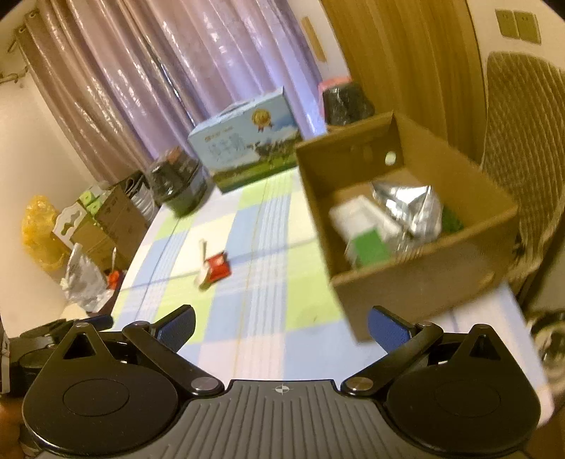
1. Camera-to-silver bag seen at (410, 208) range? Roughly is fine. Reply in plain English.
I'd say 348 mm.
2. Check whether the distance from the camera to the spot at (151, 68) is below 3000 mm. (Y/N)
Y
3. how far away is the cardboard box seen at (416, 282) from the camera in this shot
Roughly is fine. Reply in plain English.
About 229 mm from the camera.
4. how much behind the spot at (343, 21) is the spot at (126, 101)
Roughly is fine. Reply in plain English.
Roughly 800 mm farther from the camera.
